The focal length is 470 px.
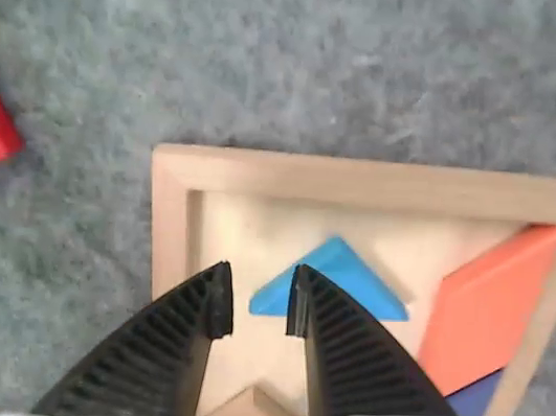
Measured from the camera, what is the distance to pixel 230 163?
12.2cm

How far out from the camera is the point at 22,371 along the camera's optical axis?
0.530ft

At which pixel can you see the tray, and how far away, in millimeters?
(170, 226), 130 millimeters

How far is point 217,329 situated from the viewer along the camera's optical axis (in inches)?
4.61

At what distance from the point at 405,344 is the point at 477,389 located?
26 mm

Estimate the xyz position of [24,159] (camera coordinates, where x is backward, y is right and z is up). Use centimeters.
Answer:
(-12.8, -6.9, 1.3)

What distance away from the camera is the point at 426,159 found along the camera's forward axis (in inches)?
5.07

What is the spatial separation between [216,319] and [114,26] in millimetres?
76

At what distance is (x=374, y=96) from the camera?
122mm

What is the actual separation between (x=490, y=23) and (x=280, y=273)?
0.087 metres

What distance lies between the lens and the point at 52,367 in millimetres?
161

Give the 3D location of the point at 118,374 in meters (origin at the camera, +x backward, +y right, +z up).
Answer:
(-0.087, -0.029, -0.031)

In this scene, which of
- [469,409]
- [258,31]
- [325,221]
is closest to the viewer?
[258,31]

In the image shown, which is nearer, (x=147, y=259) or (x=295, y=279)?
(x=295, y=279)

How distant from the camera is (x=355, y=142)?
127mm

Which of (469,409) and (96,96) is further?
(469,409)

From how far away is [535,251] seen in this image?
13.4 centimetres

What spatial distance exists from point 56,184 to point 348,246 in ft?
0.279
